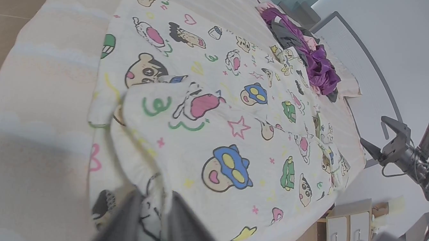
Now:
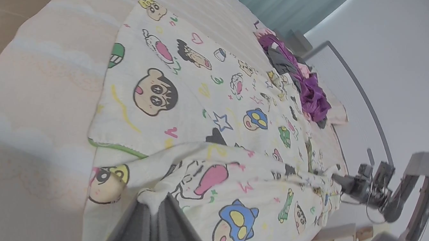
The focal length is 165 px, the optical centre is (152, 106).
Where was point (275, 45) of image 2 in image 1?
[278, 19]
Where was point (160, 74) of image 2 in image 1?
[151, 58]
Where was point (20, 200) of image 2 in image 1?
[32, 180]
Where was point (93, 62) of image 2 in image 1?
[87, 56]
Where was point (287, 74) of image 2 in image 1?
[292, 48]
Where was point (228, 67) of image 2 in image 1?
[224, 44]
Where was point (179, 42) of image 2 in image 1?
[171, 24]
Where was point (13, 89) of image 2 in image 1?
[19, 88]
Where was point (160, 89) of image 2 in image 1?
[151, 71]
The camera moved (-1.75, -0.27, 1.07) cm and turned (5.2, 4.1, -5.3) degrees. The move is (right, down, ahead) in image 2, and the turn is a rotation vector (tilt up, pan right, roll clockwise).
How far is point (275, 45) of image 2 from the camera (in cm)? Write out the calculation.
Same point in image 1: (278, 19)
Lens distortion: too large to triangulate
Depth by eye ≈ 48.9 cm
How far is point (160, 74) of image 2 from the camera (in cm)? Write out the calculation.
Same point in image 1: (151, 58)
Lens distortion: small
With the camera's turn undone = (151, 58) rotated by (-5.2, -4.1, 5.3) degrees = (143, 73)
Disparity in x = 143 - 160 = -17 px
Pixels from centre = 143 - 152 = -9 px
Depth = (focal length × move right - pixels from centre × move ahead) / disparity = (165 × (-1.75) - (-9) × 1.07) / (-17) = (-288.75 - (-9.63)) / (-17) = -279.12 / (-17) = 16.4 cm
